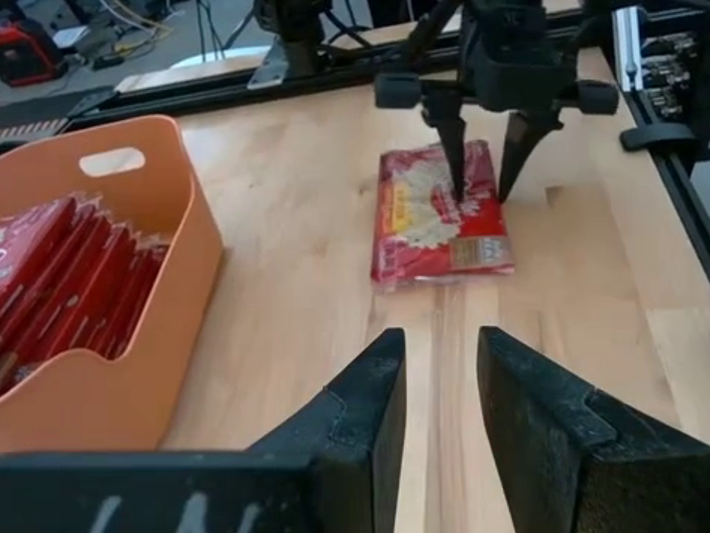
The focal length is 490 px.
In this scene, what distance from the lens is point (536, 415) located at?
0.229ft

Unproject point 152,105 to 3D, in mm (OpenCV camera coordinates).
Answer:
(-283, -226, 709)

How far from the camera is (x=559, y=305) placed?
0.32 meters

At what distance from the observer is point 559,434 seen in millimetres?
63

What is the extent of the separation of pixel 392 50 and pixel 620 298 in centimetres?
44.8

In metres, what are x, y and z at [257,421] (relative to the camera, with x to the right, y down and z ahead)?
(-0.063, 0.102, 0.325)

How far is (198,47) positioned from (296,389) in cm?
366.1

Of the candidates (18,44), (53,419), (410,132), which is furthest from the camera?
(18,44)

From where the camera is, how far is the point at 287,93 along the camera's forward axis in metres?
0.65

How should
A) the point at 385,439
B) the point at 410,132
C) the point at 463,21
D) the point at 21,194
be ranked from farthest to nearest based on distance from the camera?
the point at 410,132 > the point at 21,194 > the point at 463,21 > the point at 385,439

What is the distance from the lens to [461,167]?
0.39 meters

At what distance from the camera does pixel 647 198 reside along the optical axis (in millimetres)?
363

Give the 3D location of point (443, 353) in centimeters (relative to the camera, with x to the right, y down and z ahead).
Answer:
(5.9, 5.8, 32.0)

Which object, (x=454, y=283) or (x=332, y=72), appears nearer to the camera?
(x=454, y=283)

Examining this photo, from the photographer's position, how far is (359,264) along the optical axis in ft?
1.31

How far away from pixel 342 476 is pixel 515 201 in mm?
390

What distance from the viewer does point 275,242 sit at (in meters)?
0.45

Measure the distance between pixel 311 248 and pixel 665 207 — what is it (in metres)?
0.29

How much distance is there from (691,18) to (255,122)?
51.8 cm

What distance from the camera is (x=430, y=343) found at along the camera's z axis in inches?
12.93

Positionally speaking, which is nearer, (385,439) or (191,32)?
(385,439)

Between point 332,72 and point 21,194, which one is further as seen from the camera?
point 332,72

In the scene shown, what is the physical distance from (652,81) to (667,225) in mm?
317
